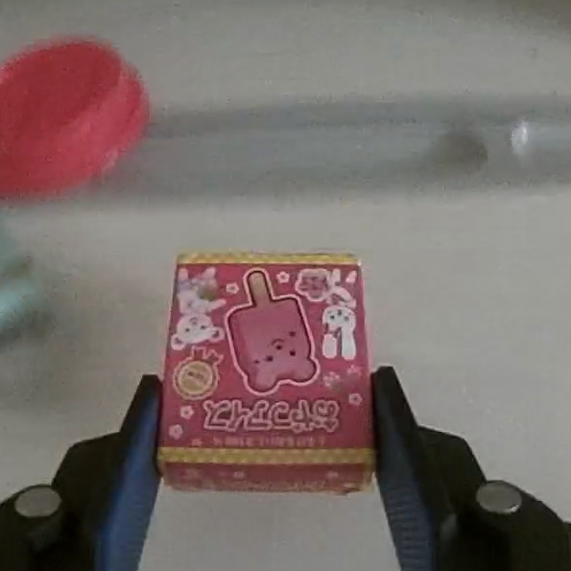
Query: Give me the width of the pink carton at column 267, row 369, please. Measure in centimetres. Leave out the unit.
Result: 4.0
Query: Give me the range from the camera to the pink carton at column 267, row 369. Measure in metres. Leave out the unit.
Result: 0.112
